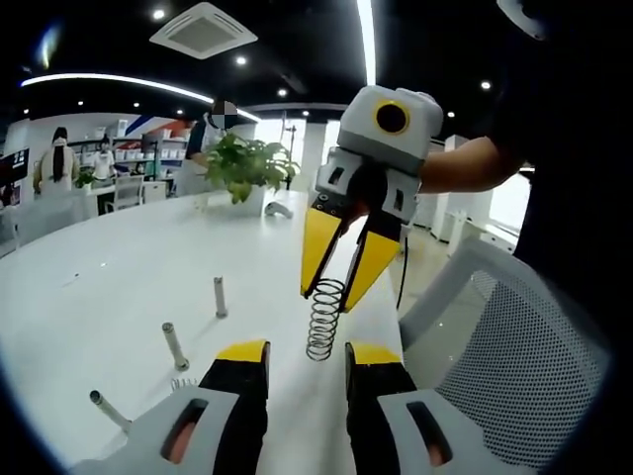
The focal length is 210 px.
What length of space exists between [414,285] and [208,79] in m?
5.094

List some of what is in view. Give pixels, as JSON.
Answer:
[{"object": "spring", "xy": [322, 324]}, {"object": "table", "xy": [89, 287]}]

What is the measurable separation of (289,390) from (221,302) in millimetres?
143

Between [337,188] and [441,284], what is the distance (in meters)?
0.223

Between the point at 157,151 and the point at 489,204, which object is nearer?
the point at 157,151

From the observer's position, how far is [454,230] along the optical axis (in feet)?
11.234

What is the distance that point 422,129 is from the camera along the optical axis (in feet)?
0.405

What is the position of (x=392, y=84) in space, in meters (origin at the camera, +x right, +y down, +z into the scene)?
(1.394, -2.829, 2.710)

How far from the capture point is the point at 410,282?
220.8 cm

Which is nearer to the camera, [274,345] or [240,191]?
[274,345]

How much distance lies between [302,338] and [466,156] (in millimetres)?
355

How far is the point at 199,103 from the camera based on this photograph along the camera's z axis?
12.642 feet

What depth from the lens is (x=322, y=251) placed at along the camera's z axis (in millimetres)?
106

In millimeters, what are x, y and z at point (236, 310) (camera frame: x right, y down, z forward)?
(-106, 91, 267)

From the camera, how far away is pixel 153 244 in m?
0.420

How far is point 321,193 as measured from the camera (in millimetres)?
130

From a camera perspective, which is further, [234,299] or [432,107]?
[234,299]

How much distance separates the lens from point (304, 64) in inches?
103.96
